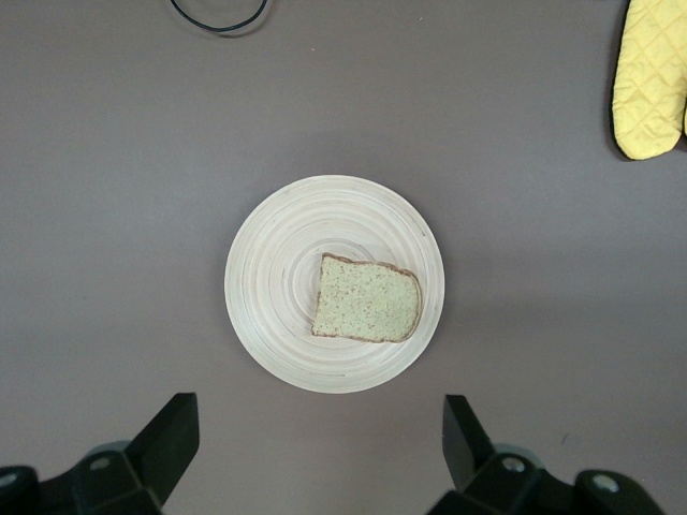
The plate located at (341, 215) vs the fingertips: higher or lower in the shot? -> higher
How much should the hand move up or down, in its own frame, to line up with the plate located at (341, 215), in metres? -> 0.091m up
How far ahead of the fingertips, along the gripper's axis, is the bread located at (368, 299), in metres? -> 0.416m
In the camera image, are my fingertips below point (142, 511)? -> no
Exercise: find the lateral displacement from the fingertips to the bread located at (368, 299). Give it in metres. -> 0.040m right
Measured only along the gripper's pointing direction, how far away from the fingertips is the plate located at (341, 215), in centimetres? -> 42.8cm
